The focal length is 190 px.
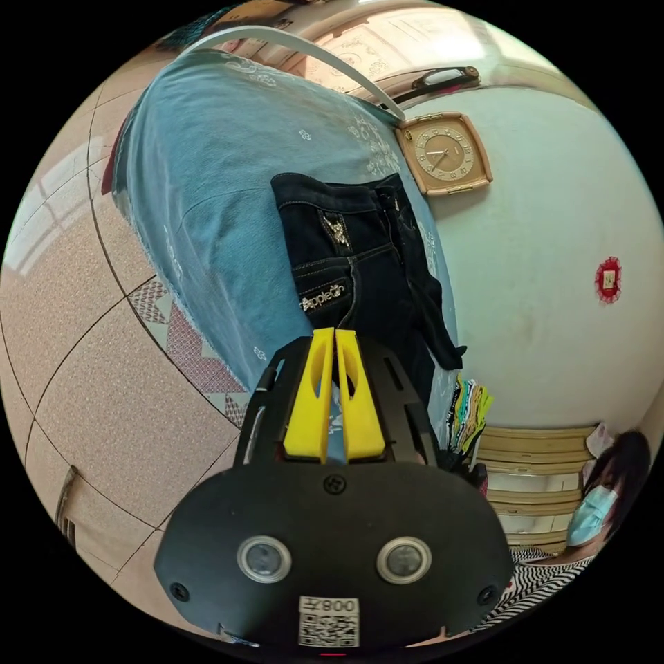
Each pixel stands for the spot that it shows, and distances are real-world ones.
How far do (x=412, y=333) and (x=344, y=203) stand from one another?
42.5 cm

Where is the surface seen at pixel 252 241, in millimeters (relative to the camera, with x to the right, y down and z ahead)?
(-107, -124, 222)

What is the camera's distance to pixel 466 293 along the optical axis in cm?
117.2

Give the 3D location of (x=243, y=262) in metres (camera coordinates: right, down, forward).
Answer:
(-0.117, -0.096, 0.224)

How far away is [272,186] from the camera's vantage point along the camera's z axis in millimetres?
221

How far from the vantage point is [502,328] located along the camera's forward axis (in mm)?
1114

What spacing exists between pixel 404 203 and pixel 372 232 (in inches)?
14.17

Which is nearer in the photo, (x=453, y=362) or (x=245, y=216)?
(x=245, y=216)

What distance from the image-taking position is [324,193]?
272mm

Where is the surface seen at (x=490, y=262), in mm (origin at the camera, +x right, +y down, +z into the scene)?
(999, -479, 953)

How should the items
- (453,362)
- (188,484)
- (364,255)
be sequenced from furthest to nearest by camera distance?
(453,362) → (188,484) → (364,255)

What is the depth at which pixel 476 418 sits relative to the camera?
1.12 m

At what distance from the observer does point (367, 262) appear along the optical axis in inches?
14.22

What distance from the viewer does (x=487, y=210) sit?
0.79 meters

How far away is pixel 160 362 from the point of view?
64.0cm

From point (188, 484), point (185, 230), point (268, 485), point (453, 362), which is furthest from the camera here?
point (453, 362)

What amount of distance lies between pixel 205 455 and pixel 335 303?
1.03 meters

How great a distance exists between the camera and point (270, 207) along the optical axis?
0.744 ft

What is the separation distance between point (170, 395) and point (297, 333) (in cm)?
82.9

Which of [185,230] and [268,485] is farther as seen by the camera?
[185,230]

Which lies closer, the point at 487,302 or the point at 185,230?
the point at 185,230

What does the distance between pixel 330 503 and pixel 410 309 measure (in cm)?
52.4

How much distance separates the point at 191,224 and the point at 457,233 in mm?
1364
